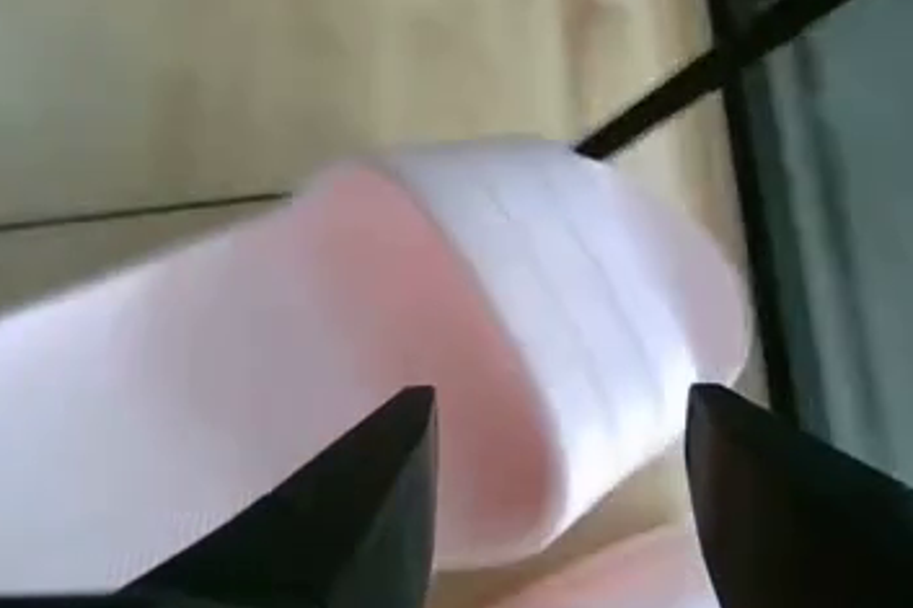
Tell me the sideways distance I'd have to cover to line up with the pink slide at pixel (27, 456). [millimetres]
left by 94

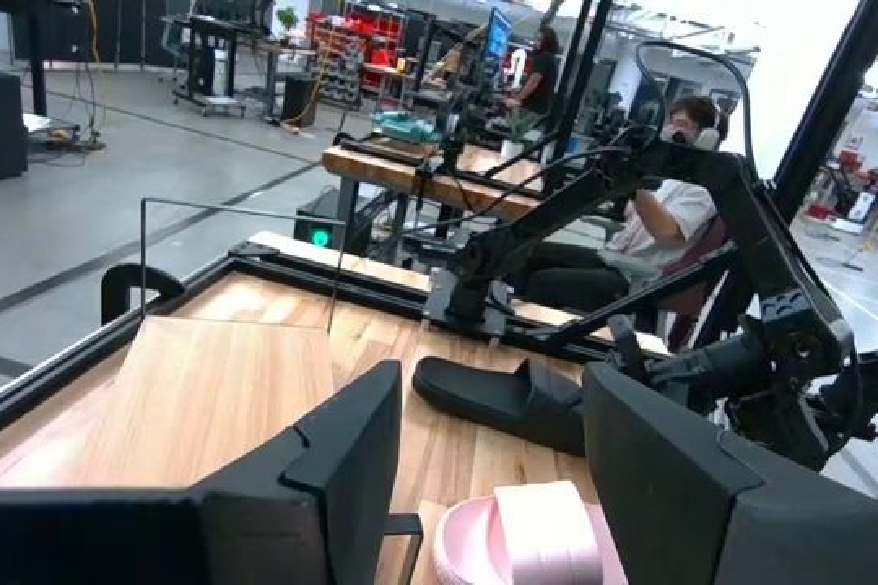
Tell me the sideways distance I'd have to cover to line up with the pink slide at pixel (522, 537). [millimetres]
right by 45

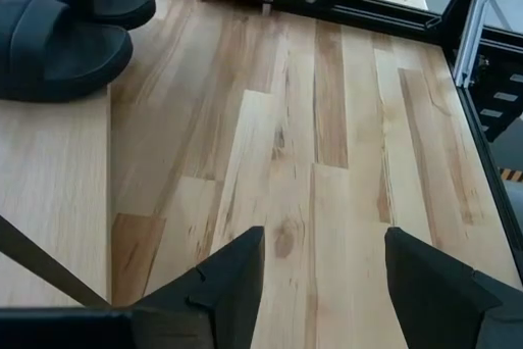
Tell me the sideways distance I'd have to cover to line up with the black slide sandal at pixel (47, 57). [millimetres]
left by 234

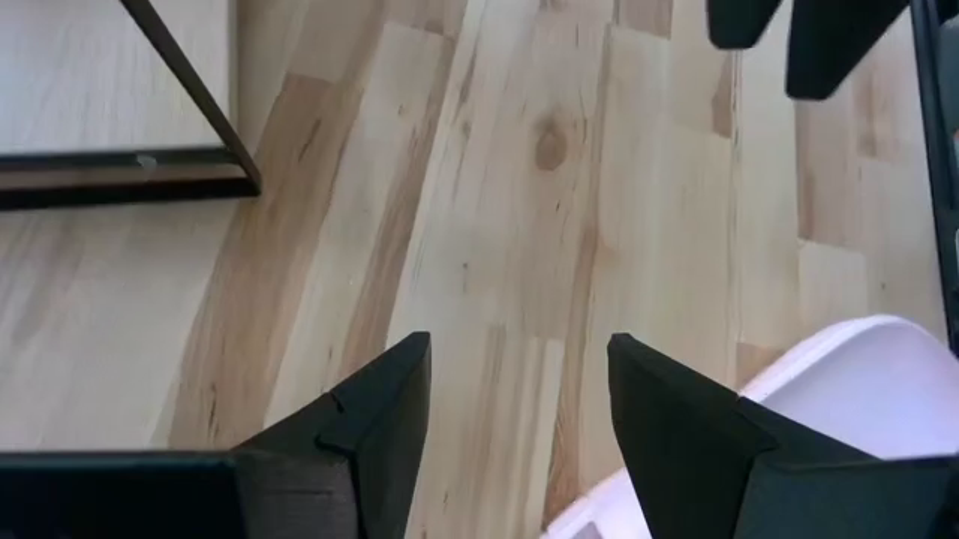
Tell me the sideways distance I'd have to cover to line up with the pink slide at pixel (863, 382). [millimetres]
right by 185

